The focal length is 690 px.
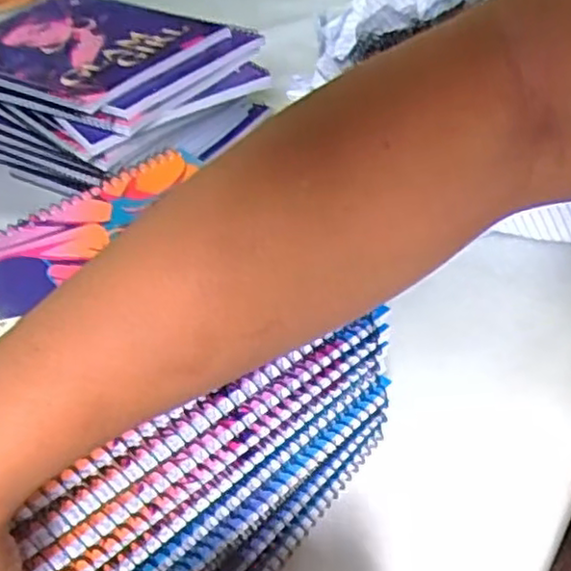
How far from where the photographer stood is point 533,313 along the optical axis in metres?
0.439

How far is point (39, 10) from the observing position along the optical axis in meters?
0.603

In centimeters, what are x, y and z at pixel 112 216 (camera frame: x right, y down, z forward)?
(-9.0, -3.6, 36.0)

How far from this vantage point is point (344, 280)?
8.17 inches

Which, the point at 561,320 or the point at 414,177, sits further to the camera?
the point at 561,320

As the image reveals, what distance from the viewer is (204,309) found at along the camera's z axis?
19.2 centimetres

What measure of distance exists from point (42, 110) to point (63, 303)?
0.352 meters

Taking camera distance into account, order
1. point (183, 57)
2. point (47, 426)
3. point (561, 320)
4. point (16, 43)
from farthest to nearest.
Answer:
point (16, 43), point (183, 57), point (561, 320), point (47, 426)

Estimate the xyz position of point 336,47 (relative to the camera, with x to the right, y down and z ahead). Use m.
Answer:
(0.042, -0.196, 0.576)

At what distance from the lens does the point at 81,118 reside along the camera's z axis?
474mm

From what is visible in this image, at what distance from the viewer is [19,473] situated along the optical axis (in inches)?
7.01

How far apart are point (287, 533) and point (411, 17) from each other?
46.7 cm

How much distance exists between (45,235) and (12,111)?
0.235 m

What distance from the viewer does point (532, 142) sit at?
0.684 ft

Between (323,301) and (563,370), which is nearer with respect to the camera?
(323,301)

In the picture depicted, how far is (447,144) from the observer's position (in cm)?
20.0

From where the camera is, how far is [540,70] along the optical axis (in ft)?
0.645

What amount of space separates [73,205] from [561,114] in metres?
0.253

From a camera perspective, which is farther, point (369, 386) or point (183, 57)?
point (183, 57)

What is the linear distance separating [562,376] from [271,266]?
0.271 metres

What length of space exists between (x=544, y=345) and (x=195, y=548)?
244mm

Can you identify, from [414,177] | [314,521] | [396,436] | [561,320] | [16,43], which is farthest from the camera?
[16,43]

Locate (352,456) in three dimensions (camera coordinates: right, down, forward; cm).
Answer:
(3.5, 8.9, 35.8)
